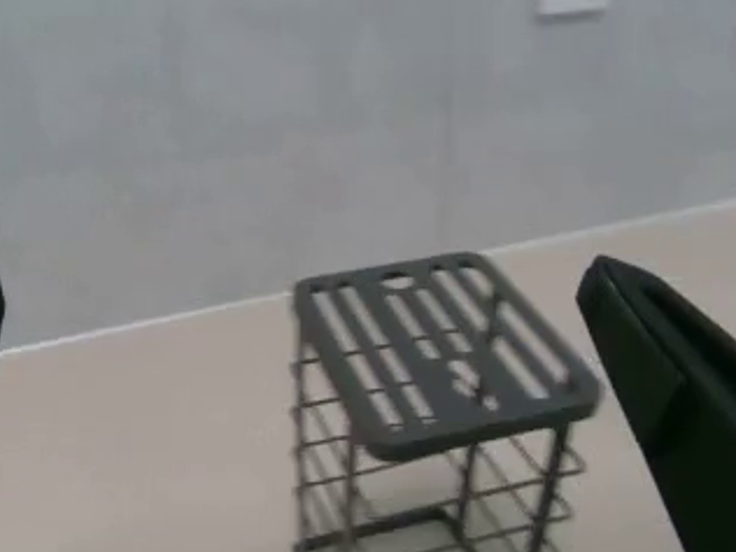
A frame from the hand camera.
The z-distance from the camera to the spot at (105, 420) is 64.8 centimetres.
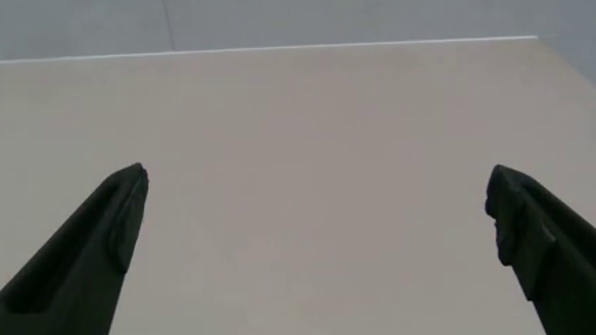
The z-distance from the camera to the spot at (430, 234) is 40.9 centimetres.
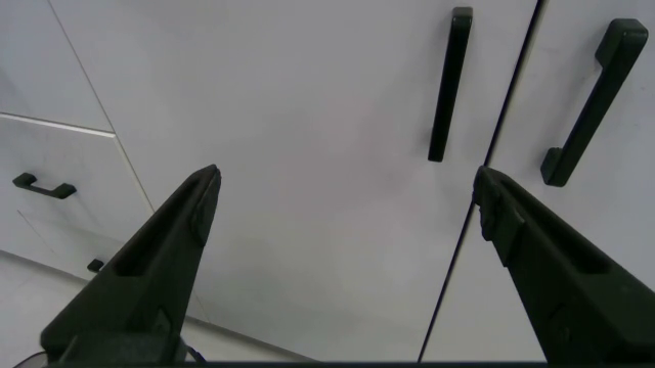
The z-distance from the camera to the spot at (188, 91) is 30.1 centimetres.
